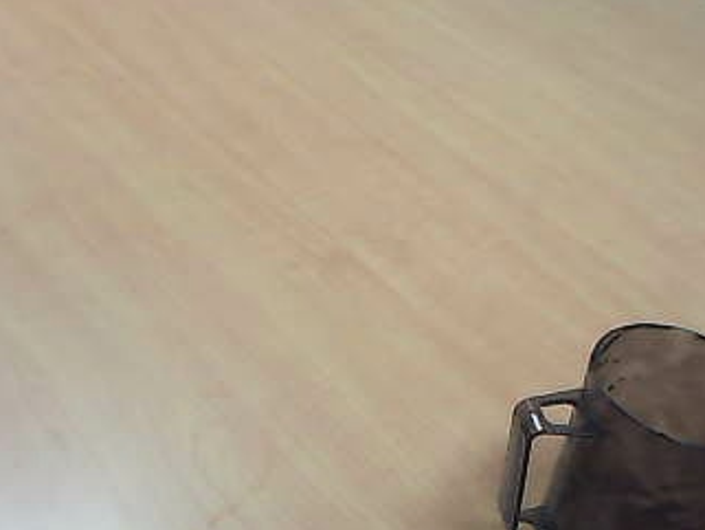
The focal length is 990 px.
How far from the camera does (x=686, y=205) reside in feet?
2.344

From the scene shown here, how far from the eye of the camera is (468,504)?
1.477 ft

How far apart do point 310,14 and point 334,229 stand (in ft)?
1.129

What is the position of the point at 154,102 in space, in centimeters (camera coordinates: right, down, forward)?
(-13.8, -11.5, 71.5)

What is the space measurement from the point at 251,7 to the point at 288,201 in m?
0.315

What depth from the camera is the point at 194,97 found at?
2.398 feet

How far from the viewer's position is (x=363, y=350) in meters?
0.527

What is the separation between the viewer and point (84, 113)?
0.688 meters

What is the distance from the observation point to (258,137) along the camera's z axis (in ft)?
2.285

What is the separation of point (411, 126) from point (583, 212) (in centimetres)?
15.1

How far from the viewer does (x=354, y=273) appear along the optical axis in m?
0.583

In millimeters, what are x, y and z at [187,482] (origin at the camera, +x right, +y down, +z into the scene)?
(-70, 93, 438)

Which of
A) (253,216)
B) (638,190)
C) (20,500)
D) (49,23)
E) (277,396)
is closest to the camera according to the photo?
(20,500)

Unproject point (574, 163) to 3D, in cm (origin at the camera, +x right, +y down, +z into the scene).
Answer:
(16.8, -7.7, 74.0)

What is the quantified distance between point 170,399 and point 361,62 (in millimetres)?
432

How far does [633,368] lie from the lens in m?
0.432

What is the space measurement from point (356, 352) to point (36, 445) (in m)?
0.162

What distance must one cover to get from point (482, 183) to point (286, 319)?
217 millimetres

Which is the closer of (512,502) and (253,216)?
(512,502)

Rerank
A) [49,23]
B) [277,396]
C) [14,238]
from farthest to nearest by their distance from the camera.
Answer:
[49,23] → [14,238] → [277,396]

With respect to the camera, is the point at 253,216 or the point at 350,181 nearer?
the point at 253,216

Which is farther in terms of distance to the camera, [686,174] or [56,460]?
[686,174]

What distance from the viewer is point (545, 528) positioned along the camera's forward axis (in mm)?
422
